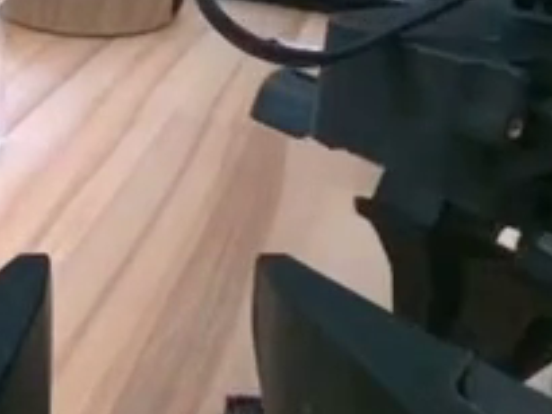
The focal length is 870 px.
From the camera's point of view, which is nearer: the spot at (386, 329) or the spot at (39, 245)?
spot at (386, 329)

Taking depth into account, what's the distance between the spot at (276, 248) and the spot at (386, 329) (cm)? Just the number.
29.6

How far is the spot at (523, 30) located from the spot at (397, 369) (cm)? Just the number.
14.6

